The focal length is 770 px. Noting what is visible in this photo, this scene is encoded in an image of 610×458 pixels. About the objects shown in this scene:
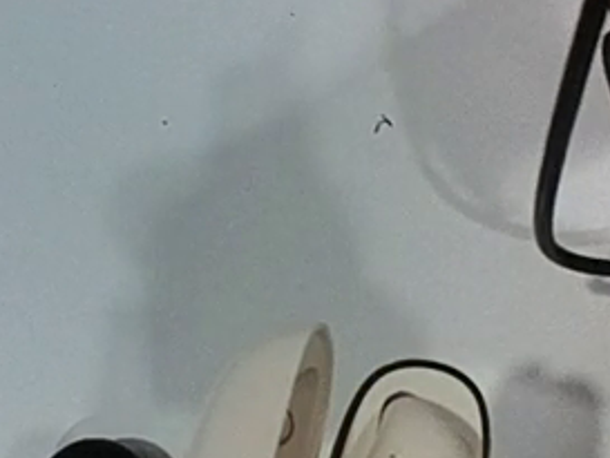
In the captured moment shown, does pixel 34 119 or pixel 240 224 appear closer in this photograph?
pixel 240 224

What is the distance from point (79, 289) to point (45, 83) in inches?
4.74

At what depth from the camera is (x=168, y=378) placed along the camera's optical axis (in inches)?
10.32

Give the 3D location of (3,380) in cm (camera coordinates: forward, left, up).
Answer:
(26.9, 11.1, -5.9)

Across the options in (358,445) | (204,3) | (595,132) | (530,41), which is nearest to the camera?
(358,445)

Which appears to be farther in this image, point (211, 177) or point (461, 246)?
point (211, 177)

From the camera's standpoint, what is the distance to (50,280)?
0.954 feet

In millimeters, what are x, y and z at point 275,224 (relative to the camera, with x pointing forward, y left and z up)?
(290, 11, 2)

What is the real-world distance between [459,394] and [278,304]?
0.162 meters

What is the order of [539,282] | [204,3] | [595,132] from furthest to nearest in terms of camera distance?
[204,3] > [595,132] > [539,282]

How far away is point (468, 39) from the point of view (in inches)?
12.77

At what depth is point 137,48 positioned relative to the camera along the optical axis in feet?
1.161

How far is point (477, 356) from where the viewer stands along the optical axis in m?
0.251

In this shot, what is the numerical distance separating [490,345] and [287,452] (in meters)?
0.166

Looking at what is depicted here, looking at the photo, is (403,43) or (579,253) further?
(403,43)

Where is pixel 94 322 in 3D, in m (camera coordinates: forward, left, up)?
(0.278, 0.078, -0.036)

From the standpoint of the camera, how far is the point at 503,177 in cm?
28.5

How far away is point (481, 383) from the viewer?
24.6 centimetres

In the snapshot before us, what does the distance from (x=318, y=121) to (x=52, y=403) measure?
0.501ft

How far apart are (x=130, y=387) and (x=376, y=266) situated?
3.81 inches

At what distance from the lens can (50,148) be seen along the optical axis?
1.077ft

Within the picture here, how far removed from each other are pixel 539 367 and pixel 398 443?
0.152m

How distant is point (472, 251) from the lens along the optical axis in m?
0.271
